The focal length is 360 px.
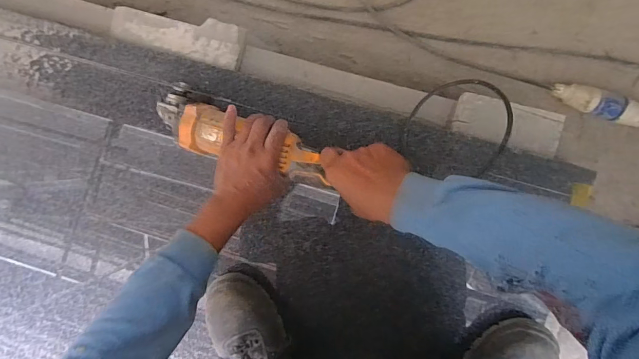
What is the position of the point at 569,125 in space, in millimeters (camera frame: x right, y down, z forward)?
(511, -111, 732)

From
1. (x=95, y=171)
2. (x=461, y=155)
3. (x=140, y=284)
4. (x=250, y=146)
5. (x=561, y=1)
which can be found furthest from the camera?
(x=561, y=1)

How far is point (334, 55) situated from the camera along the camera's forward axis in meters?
0.764

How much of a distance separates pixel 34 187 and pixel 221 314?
0.427 meters

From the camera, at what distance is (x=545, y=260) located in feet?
0.918

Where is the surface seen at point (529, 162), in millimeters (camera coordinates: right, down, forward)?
(336, -28, 574)

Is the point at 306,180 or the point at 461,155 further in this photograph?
the point at 461,155

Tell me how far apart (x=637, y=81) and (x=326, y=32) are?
0.631 m

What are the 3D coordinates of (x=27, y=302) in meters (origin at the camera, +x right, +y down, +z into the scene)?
(-0.546, 0.230, 0.671)

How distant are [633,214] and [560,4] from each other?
456 mm

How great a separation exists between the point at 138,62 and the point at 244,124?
0.277 meters

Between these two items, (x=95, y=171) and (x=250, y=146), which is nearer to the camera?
(x=250, y=146)

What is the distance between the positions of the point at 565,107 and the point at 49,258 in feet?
3.416

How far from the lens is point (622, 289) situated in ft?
0.794

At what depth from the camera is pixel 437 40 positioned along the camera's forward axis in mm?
742

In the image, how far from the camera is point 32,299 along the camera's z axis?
66.8 centimetres

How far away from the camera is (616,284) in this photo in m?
0.245

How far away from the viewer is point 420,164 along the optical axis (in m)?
0.583

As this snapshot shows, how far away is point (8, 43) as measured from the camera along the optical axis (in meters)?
0.640

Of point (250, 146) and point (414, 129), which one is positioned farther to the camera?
point (414, 129)

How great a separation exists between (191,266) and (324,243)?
256 millimetres

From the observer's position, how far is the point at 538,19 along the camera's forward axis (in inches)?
28.56

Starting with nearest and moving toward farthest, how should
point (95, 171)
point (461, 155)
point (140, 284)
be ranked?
point (140, 284), point (461, 155), point (95, 171)
